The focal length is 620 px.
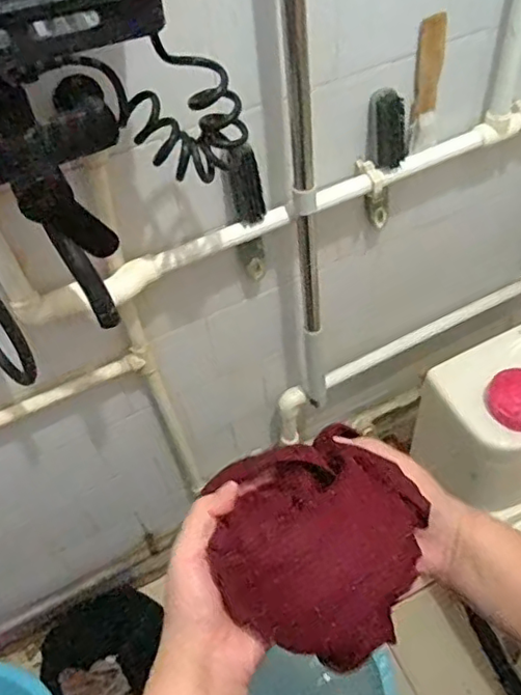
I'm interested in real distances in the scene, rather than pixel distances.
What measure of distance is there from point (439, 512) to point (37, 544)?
907 millimetres

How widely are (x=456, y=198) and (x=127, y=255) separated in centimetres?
62.1

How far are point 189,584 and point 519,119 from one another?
0.78 meters

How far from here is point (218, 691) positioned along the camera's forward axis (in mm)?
362

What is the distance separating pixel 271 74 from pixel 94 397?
0.53m

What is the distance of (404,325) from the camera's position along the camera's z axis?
1.23 meters

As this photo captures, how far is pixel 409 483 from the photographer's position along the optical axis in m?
0.43

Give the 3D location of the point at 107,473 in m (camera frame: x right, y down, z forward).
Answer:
(-0.269, 0.221, 1.101)

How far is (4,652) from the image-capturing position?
131.2 cm

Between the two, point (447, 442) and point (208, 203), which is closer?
point (208, 203)

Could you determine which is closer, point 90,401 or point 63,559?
point 90,401

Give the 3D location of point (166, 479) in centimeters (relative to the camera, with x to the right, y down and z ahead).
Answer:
(-17.6, 24.8, 117.5)

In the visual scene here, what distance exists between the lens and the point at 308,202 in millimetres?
747

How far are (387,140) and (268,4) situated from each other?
0.24 meters

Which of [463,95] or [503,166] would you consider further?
[503,166]

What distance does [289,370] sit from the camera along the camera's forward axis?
3.573ft

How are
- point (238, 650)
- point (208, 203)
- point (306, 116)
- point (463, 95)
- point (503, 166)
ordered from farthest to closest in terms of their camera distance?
point (503, 166), point (463, 95), point (208, 203), point (306, 116), point (238, 650)

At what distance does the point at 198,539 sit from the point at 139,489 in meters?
0.82

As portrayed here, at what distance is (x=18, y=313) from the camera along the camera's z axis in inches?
27.95

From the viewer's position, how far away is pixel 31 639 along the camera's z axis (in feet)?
4.40

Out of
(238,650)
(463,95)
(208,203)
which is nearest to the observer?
(238,650)

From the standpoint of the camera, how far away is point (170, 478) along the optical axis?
117.5cm

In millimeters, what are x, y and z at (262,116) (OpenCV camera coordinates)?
(2, -266, 708)
